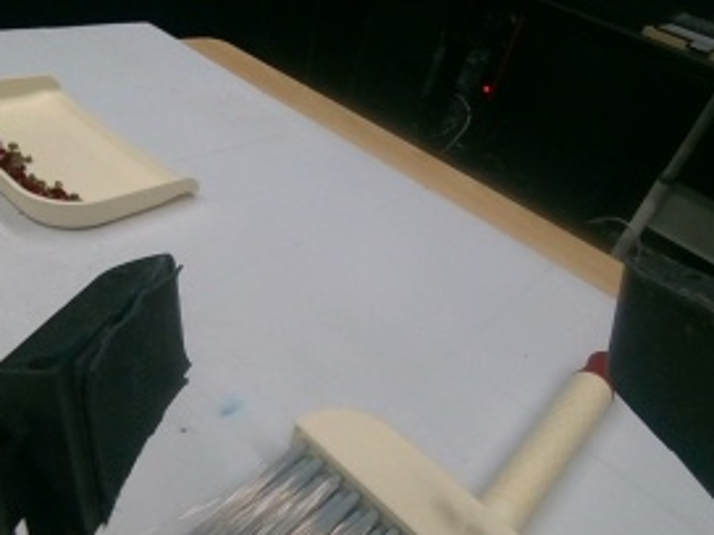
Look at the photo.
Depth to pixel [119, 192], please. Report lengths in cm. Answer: about 36 centimetres
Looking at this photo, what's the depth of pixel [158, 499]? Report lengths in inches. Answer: about 8 inches
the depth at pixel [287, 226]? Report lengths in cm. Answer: about 38 centimetres
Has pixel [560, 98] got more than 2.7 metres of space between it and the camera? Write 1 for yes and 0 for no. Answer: 0
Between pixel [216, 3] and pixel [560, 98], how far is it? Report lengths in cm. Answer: about 107 centimetres
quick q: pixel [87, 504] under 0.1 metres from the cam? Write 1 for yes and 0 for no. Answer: 1
